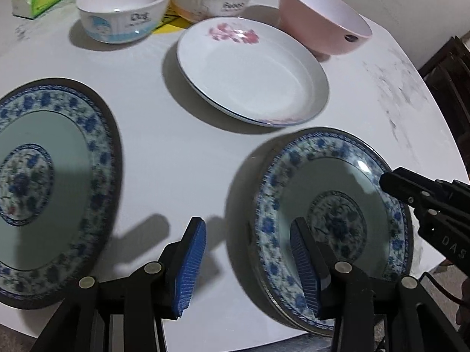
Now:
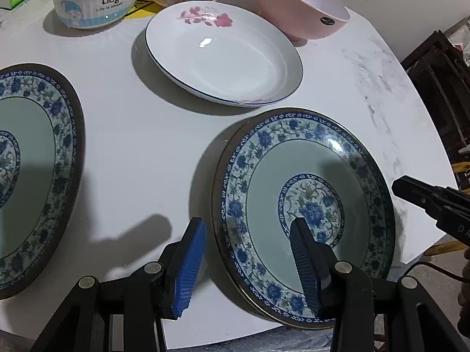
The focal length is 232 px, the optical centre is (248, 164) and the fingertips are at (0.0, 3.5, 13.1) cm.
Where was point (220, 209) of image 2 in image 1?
[254, 225]
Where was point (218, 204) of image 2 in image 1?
[253, 221]
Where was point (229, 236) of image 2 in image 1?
[262, 251]
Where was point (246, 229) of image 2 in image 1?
[277, 244]
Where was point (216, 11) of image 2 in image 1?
[243, 28]
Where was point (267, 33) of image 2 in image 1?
[292, 49]
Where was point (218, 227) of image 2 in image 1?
[253, 243]
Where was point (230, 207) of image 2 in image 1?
[263, 224]
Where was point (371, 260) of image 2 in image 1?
[390, 272]
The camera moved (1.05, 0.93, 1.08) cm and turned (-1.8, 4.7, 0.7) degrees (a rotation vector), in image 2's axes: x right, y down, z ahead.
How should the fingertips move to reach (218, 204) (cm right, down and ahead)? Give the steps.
Match in image 1: (253, 221)
Lens distortion: small
Corrected for the turn = (253, 221) rotated by (1.8, -4.7, -0.7) degrees = (235, 213)
Shift in x = 235 − 218 = 17 px
Pixels from centre = 235 − 248 = -13 px
Depth = (focal length × move right − pixels from centre × move ahead) ÷ shift = (232 × 1.05 − (-13) × 1.08) ÷ 17 = (243.6 − (-14.04)) ÷ 17 = 257.64 ÷ 17 = 15.2 cm
Right of the camera = (x − centre x) × depth ÷ focal length = (218 − 248) × 15.2 ÷ 232 = -2.0 cm
Down from the camera = (y − centre y) × depth ÷ focal length = (204 − 164) × 15.2 ÷ 232 = 2.6 cm
Offset = (right, down, depth) − fingertips = (-2.0, 2.6, 15.2) − (0.0, 3.5, 13.1) = (-2.0, -0.9, 2.1) cm
Between the fingers? no
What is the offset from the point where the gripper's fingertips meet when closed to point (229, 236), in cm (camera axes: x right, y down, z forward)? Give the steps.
Match in image 1: (262, 251)
Lens distortion: too large to triangulate
Estimated depth ≈ 14.6 cm
Right of the camera ≈ -1.3 cm
Down from the camera ≈ 4.7 cm
Offset = (right, down, depth) − fingertips = (-1.3, 4.7, 14.6) − (0.0, 3.5, 13.1) = (-1.3, 1.2, 1.5) cm
Between the fingers? maybe
